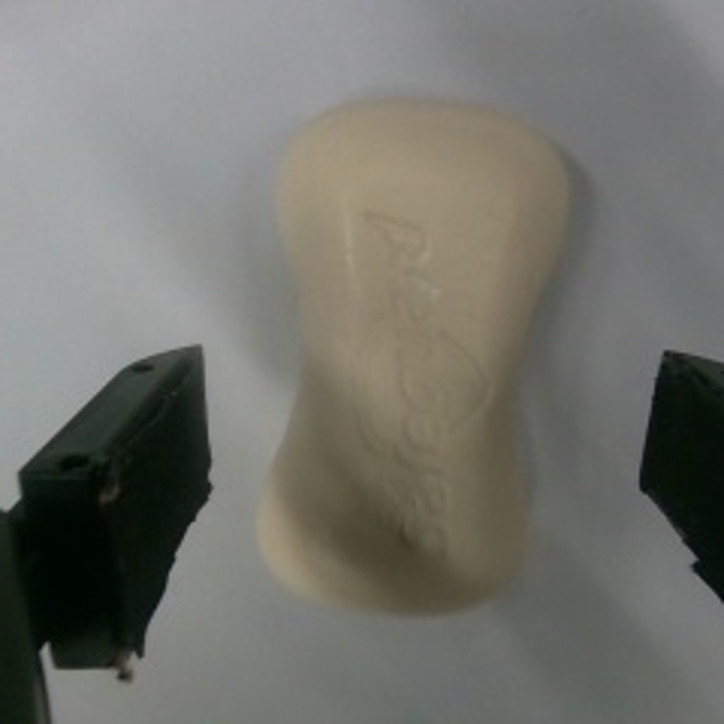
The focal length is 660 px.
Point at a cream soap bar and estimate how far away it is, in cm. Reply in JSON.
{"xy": [408, 345], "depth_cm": 10.8}
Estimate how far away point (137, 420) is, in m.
0.08
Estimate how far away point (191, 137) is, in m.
0.14
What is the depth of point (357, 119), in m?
0.11
